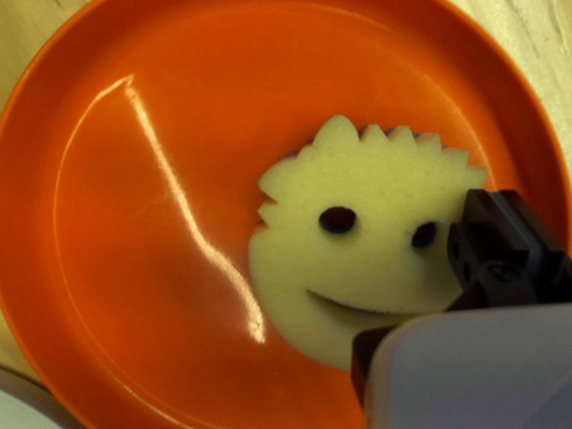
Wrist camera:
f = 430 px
1. how far the red plate at (138, 238) from the smiley sponge at (361, 182)
a: 18.3 centimetres b: 7.0 centimetres c: 11.3 centimetres
c
2. Can you tell how far the smiley sponge at (361, 182) is from the camera?
a: 27.0 centimetres b: 16.2 centimetres c: 44.8 centimetres
b
3. What distance separates the spot at pixel (117, 381) from the camera?
a: 22.5 centimetres b: 14.8 centimetres c: 9.7 centimetres
a
4. Estimate the camera's range to the red plate at (138, 238).
a: 21.0 centimetres b: 41.4 centimetres
a
5. Distance from the spot at pixel (187, 112) to the spot at pixel (277, 295)?
a: 1.2 centimetres b: 9.0 centimetres c: 4.6 centimetres d: 2.3 centimetres
b
6. Between the spot at pixel (80, 191) and the spot at pixel (526, 213), how far is it?
a: 37.8 centimetres b: 18.8 centimetres c: 9.4 centimetres
b
